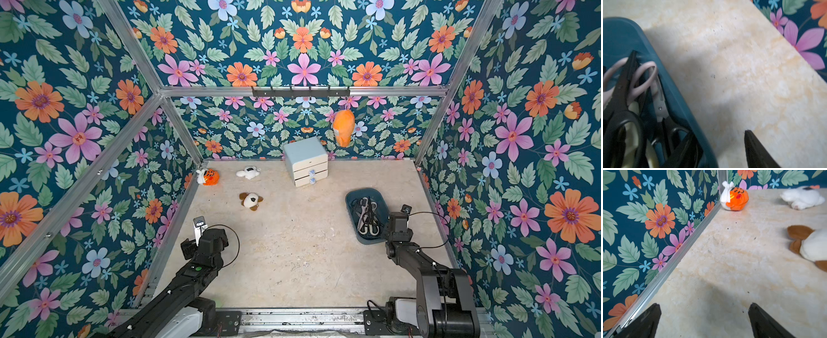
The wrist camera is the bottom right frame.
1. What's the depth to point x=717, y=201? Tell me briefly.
Point x=717, y=201 lies at roughly 19.8 in from the camera.
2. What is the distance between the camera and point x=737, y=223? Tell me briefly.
Point x=737, y=223 is at a depth of 12.6 in.
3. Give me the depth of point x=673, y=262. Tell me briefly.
The z-distance from the camera to point x=673, y=262 is 11.1 in.
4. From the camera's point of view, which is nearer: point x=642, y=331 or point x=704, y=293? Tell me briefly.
Of point x=642, y=331 and point x=704, y=293, the lower depth value goes to point x=642, y=331.
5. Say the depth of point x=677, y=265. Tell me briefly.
From the lens, point x=677, y=265 is about 10.5 in away.
